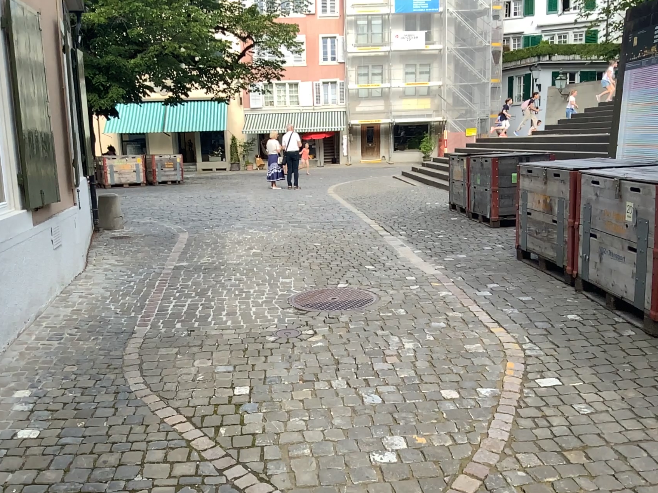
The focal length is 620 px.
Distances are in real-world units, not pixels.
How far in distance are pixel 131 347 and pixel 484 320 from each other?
2.40m

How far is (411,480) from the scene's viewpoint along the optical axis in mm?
2439

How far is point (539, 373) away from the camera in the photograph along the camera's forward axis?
11.3ft

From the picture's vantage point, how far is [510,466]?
2512 millimetres

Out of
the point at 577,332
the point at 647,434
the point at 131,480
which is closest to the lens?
the point at 131,480

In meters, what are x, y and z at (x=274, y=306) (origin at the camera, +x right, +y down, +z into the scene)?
(-0.43, 0.47, 4.82)

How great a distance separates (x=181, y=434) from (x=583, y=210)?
3447 millimetres

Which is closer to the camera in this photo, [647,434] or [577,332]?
[647,434]

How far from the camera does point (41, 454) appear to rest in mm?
2626

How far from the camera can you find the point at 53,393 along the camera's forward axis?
3221 millimetres

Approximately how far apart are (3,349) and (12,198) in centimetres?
114

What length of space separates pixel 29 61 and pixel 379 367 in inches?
134

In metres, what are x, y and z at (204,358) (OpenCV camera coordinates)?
(-0.76, 0.69, 3.76)

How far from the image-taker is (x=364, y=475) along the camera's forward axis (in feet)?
8.15

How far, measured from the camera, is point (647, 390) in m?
3.16

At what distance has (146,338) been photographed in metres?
4.11

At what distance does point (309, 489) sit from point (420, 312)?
237 cm

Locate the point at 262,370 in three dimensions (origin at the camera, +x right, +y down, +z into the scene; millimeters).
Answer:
(-384, 719, 3574)

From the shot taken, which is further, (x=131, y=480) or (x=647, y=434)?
(x=647, y=434)

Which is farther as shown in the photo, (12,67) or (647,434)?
(12,67)

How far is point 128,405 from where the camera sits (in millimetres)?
3126

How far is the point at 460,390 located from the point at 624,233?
1.73 metres

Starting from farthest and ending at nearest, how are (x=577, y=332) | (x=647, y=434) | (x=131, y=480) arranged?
(x=577, y=332) > (x=647, y=434) > (x=131, y=480)
